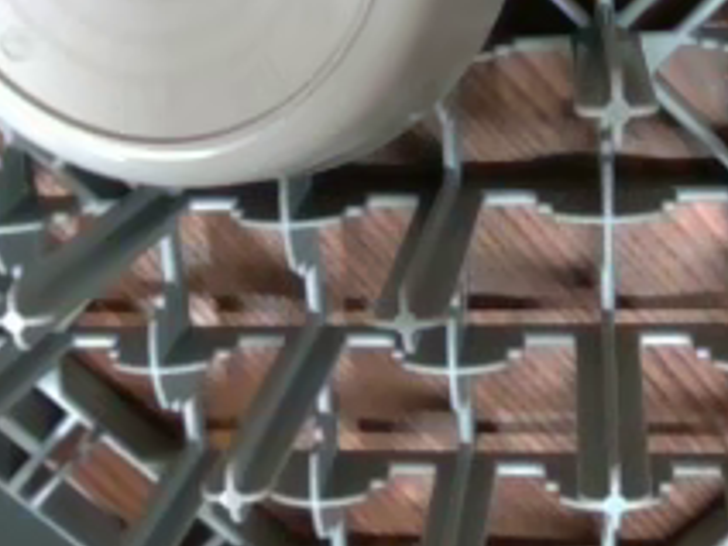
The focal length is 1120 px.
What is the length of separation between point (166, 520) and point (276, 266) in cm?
7.0

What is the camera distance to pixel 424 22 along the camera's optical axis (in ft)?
0.608

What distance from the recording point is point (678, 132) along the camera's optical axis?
259mm

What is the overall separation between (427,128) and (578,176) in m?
0.039

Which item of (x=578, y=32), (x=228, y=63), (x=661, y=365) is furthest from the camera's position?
(x=661, y=365)

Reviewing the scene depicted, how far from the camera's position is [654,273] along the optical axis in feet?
0.905

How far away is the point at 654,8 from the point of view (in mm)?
247

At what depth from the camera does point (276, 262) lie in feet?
0.968

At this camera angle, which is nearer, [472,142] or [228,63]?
[228,63]

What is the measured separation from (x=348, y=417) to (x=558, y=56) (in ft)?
0.375

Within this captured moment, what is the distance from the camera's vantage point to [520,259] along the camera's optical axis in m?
0.283

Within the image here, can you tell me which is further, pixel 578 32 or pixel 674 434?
pixel 674 434

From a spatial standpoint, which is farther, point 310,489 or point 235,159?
point 310,489

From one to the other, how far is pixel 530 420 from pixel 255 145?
13.8 centimetres

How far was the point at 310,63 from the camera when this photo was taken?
0.185 meters

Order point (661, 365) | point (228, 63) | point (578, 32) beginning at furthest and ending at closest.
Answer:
point (661, 365) → point (578, 32) → point (228, 63)

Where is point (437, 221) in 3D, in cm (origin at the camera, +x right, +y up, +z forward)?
(1.8, 1.2, 25.9)

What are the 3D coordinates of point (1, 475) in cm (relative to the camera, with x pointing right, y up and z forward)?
(-10.1, -5.7, 32.3)

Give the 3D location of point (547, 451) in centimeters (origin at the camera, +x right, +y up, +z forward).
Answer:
(5.1, -4.9, 30.2)

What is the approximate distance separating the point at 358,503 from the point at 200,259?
0.078 metres

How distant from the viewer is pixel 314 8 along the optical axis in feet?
0.593

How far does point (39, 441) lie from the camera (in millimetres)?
320

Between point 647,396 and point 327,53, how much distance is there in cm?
14.8
